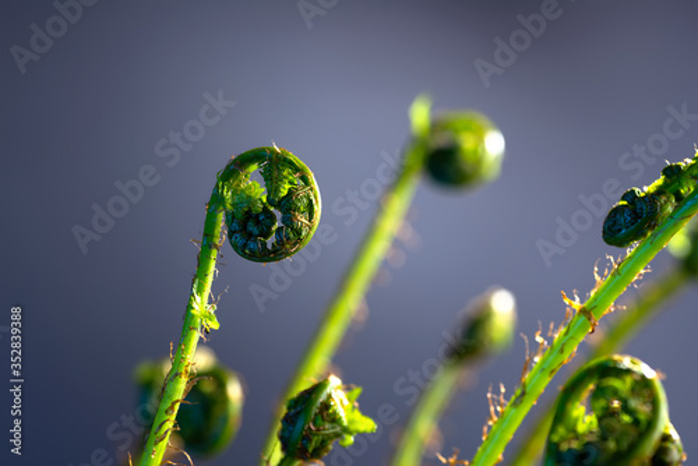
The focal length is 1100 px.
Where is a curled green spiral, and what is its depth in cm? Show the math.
Pixel: (268, 204)
Edges: (263, 147), (275, 260)
Apparent span = sqrt((275 - 263)^2 + (260 - 147)^2) = 114 px
Real span: about 2.4 cm
Distance from the camera = focal length * real span / apparent span = 1100 * 2.4 / 114 = 23.2 cm
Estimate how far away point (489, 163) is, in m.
0.30
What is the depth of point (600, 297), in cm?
22.6
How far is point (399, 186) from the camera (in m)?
0.30
